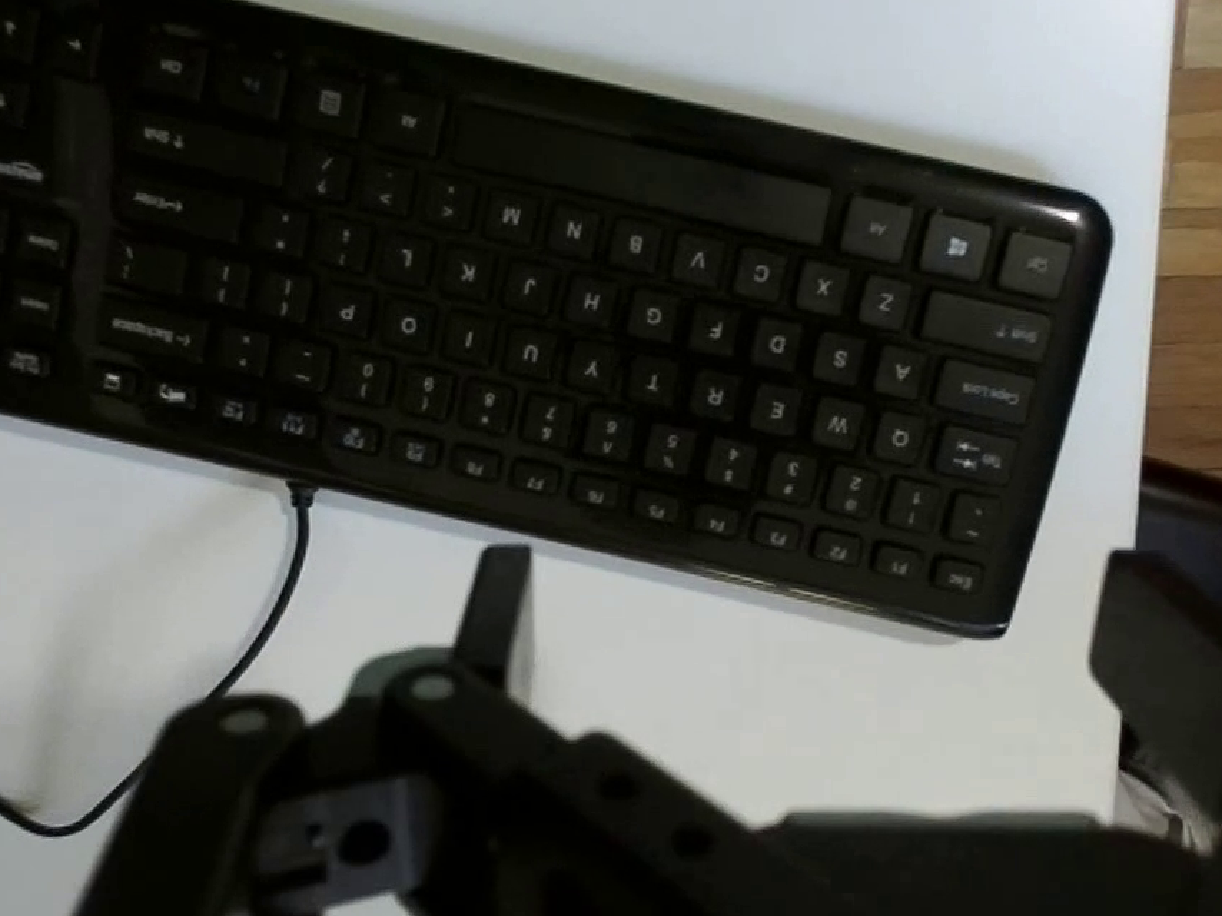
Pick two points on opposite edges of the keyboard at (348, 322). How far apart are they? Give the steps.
True size ≈ 13.5 cm
Opposite edges: (312, 482), (414, 40)
Size in the image = √((414 - 312)² + (482 - 40)²) = 454 px
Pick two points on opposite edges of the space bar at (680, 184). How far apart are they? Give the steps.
True size ≈ 11.0 cm
Opposite edges: (458, 133), (826, 218)
Size in the image = √((826 - 458)² + (218 - 133)²) = 378 px
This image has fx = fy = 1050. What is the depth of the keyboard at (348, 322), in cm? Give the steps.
Depth = focal length × true size / size in the image = 1050 × 13.5 / 454 = 31.2 cm
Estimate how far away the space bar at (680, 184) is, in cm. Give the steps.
Depth = focal length × true size / size in the image = 1050 × 11.0 / 378 = 30.6 cm
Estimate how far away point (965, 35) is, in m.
0.31
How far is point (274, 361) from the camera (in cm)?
31.9
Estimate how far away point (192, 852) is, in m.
0.09
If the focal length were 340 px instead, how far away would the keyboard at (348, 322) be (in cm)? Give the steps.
Depth = focal length × true size / size in the image = 340 × 13.5 / 454 = 10.1 cm
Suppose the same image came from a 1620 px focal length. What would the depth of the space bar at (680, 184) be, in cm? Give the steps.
Depth = focal length × true size / size in the image = 1620 × 11.0 / 378 = 47.1 cm
